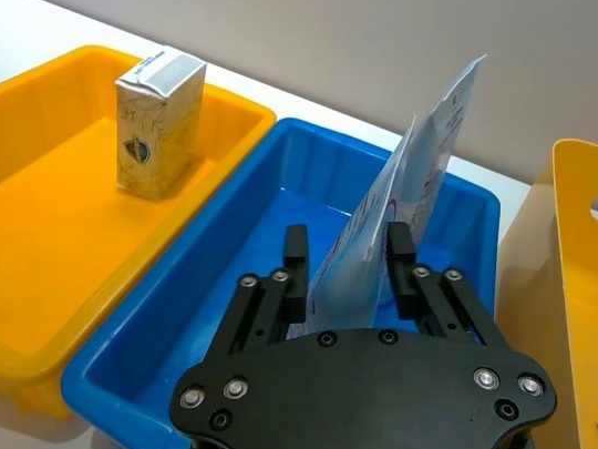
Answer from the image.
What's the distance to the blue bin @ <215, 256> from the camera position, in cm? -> 27.3cm
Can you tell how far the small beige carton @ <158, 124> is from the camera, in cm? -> 27.6cm
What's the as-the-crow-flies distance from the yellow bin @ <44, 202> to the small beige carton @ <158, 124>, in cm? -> 11.2cm
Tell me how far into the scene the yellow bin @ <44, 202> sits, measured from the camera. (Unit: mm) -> 308mm
